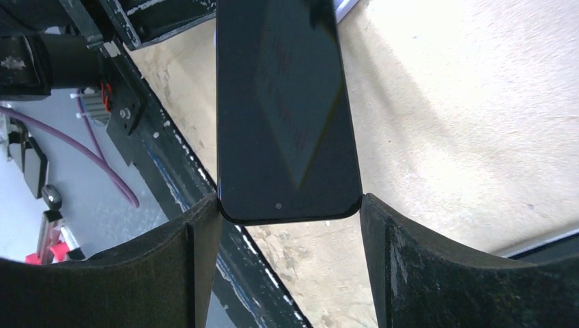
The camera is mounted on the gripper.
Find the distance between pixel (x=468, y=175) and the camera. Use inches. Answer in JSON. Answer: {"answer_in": 7.2}
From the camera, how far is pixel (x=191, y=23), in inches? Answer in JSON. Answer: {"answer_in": 8.4}
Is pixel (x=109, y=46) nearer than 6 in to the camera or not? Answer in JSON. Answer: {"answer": false}
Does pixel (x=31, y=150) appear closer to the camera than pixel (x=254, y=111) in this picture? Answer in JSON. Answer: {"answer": false}
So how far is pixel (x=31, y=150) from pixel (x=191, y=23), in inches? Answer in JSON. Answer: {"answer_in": 24.6}
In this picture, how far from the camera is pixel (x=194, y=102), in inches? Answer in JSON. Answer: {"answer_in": 12.2}
